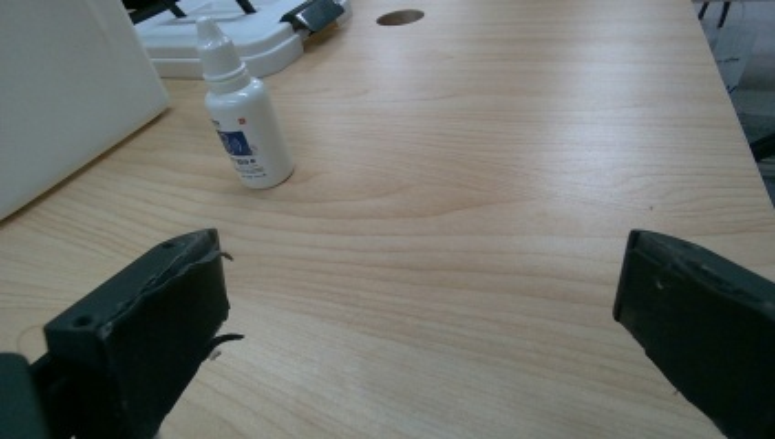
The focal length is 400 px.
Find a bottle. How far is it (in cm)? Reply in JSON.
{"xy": [238, 103], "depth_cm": 18.3}
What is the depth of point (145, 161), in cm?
25.6
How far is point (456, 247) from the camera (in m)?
0.162
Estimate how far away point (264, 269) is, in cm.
16.9
